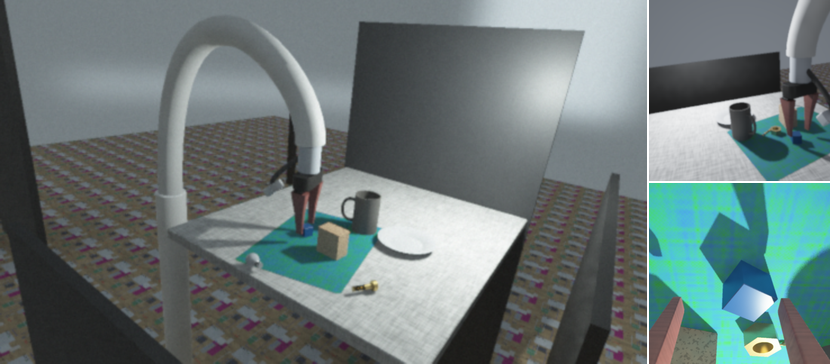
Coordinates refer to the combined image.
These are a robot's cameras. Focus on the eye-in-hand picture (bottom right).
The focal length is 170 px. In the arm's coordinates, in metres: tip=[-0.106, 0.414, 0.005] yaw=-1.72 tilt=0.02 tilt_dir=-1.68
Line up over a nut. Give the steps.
Nut: at (761, 335)
Going straight down, the gripper lands at: (730, 280)
Gap right in the picture ≈ 0.028 m
Gap up in the picture ≈ -0.053 m
Picture right, in the arm's axes = (cos(yaw), sin(yaw)) = (cos(-1.72), sin(-1.72)) = (-0.149, -0.989)
Picture up, in the arm's axes = (-sin(yaw), cos(yaw)) = (0.989, -0.149)
Move = gap right × picture right + gap up × picture up = 0.028 × (-0.149, -0.989) + (-0.053) × (0.989, -0.149) = (-0.057, -0.020) m
New position = tip + move = (-0.106, 0.414) + (-0.057, -0.020) = (-0.163, 0.394) m
Distance to move = √((-0.057)² + (-0.020)²) = 0.060 m
Lined up before the move (within 0.02 m)? 0.060 ≥ 0.02, so no
